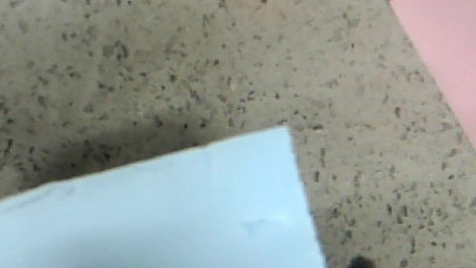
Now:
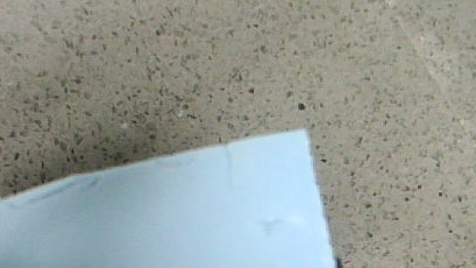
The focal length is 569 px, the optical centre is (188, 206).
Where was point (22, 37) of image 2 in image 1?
out of view
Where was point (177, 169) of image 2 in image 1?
moved
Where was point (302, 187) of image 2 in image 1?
moved
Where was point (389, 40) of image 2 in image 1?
out of view
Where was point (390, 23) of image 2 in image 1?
out of view
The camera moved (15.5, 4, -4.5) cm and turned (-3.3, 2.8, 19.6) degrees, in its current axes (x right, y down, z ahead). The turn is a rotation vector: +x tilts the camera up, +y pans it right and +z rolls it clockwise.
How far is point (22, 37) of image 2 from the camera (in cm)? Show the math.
Match in image 1: out of view, so can't triangulate
Depth by eye ≈ 22.9 cm
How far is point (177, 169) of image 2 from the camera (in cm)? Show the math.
Match in image 1: it moved, so can't triangulate
Depth by eye ≈ 9.6 cm
